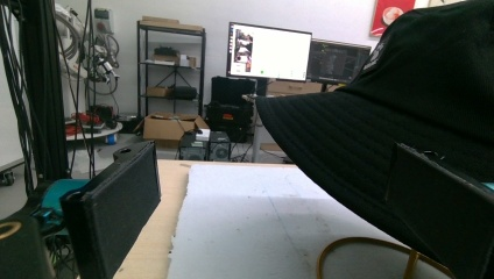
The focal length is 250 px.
Q1. Does a band rising from the image's bottom edge touch the black hat before it touches the monitor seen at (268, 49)?
A1. yes

Q2. Which direction should the monitor be pushed, toward the camera or away from the camera, so it ends up the same distance from the lens as the black hat?
A2. toward the camera

Q3. If the photo were read like a map with north at the top, which of the monitor or the black hat would be further north?
A3. the monitor

